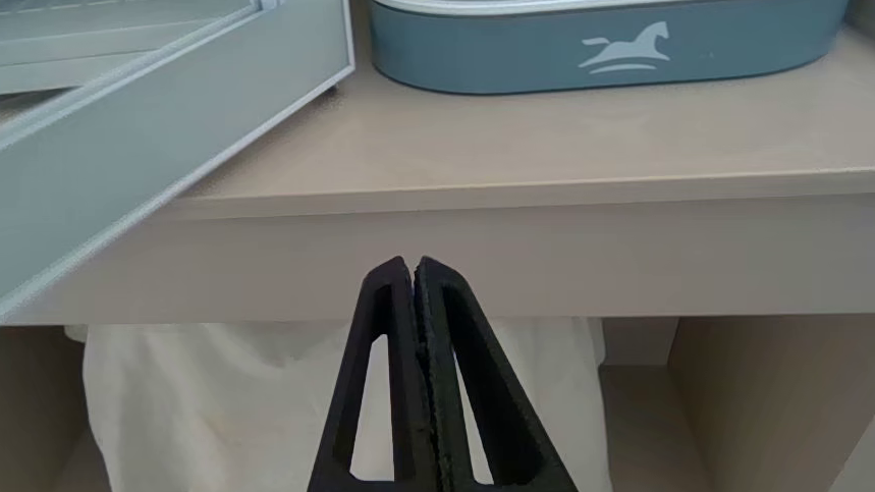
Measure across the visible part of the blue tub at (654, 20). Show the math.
Actual span ≈ 31.3 cm
Endpoints: (371, 20), (841, 20)
Apparent span = 841 − 371 = 470 px
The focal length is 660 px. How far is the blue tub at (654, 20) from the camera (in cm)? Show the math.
Distance from the camera = focal length × actual span / apparent span = 660 × 31.3 / 470 = 44.0 cm
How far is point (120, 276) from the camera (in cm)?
43.5
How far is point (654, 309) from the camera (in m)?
0.422
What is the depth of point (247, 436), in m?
0.667
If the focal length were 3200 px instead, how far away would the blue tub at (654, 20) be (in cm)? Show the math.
Distance from the camera = focal length × actual span / apparent span = 3200 × 31.3 / 470 = 213.1 cm
